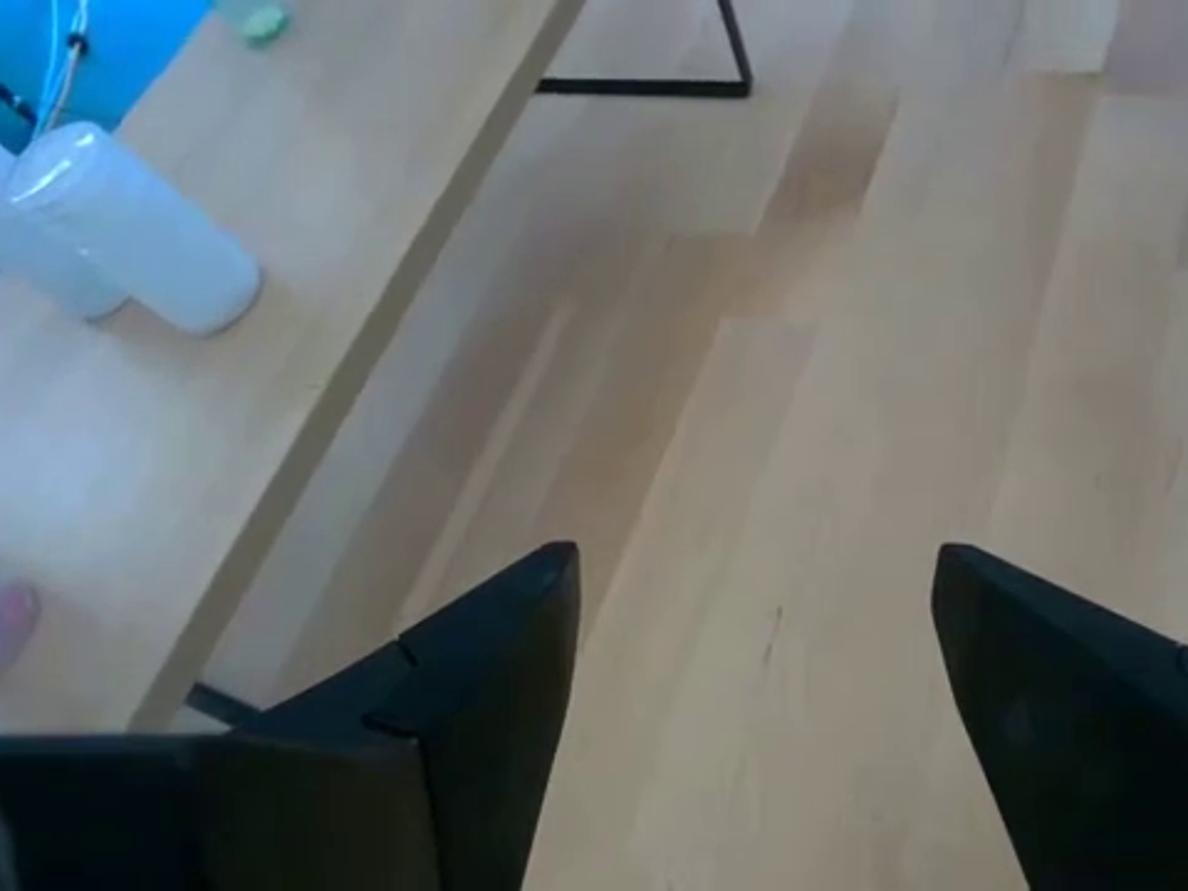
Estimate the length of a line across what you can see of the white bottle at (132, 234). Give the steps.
Actual size: about 3.5 cm
Edge pixels: (101, 275), (170, 185)
Size in pixels = sqrt((170 - 101)^2 + (275 - 185)^2) = 113 px
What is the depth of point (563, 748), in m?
0.316
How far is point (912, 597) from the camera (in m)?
0.304
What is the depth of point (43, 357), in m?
0.283
